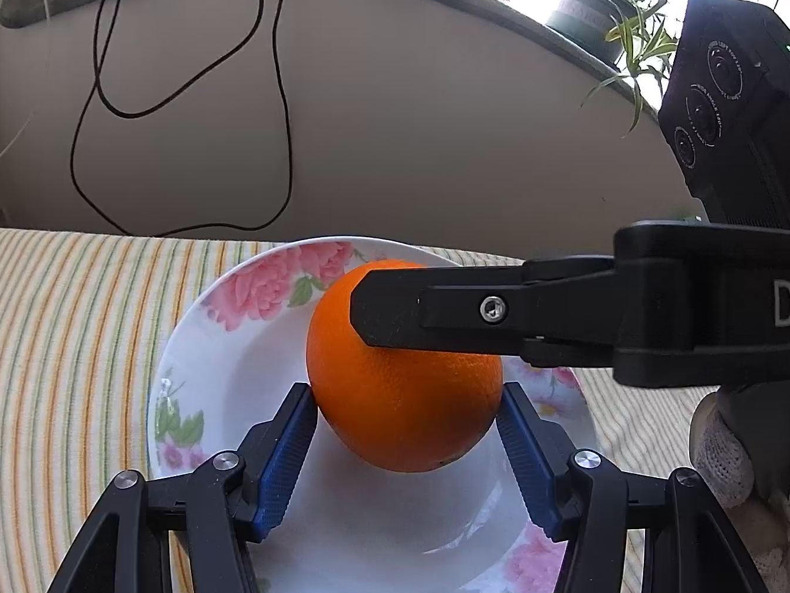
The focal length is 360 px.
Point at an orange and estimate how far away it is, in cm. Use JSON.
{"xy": [405, 380], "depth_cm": 9.3}
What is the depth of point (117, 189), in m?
0.299
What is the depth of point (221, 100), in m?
0.282
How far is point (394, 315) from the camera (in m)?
0.085
